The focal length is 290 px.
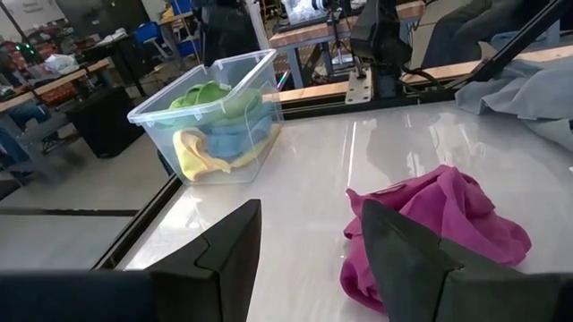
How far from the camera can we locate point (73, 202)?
2458 mm

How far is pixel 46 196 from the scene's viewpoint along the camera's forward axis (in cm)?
270.5

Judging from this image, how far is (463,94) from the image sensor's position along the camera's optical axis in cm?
49.6

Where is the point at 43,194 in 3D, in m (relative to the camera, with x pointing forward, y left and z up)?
(2.742, 2.343, -0.296)

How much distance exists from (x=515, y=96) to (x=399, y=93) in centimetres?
19.6

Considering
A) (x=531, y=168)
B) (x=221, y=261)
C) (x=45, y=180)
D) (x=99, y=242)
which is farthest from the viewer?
(x=45, y=180)

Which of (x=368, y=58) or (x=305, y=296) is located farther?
(x=368, y=58)

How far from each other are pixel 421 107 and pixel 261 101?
0.975 ft

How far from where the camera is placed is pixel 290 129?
1.991 feet

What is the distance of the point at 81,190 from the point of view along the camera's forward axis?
2619mm

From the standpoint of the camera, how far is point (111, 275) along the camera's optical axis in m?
0.034

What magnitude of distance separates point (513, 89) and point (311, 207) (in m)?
0.356

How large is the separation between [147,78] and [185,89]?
4709 mm

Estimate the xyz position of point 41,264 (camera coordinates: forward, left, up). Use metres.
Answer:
(1.857, 1.597, -0.652)

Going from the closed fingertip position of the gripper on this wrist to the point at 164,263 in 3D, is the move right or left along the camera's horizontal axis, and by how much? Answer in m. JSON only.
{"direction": "left", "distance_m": 0.036}

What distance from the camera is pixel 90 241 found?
1929 mm

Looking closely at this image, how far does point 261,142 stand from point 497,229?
0.370 metres

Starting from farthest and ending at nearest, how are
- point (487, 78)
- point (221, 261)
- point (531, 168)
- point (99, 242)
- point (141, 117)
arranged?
point (99, 242) → point (487, 78) → point (141, 117) → point (531, 168) → point (221, 261)

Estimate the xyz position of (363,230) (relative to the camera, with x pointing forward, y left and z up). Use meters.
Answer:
(0.101, -0.026, -0.023)

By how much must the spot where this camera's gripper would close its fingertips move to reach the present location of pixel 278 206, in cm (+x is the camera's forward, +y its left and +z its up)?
(30.7, 2.4, -4.2)

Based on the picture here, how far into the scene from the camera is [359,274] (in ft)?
0.804

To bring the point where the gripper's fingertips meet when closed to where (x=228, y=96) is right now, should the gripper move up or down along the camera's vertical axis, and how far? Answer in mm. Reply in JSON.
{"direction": "up", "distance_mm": 112}

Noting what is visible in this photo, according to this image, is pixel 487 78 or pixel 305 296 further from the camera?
pixel 487 78

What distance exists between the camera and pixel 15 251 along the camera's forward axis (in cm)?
205.0

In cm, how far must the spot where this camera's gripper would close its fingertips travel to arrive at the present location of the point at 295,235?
26.1

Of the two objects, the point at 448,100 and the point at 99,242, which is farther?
the point at 99,242
